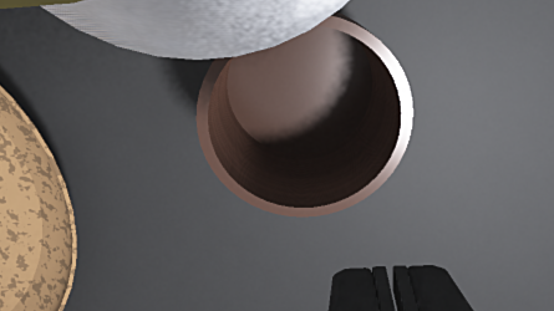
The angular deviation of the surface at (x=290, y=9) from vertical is 26°.
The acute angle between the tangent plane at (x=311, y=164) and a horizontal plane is 85°.
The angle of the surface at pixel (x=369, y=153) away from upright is 3°.
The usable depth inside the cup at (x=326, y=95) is 1.2 inches.
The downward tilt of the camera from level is 67°.
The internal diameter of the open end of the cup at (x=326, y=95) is 1.9 inches.
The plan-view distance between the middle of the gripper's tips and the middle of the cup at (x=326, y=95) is 0.5 inches.
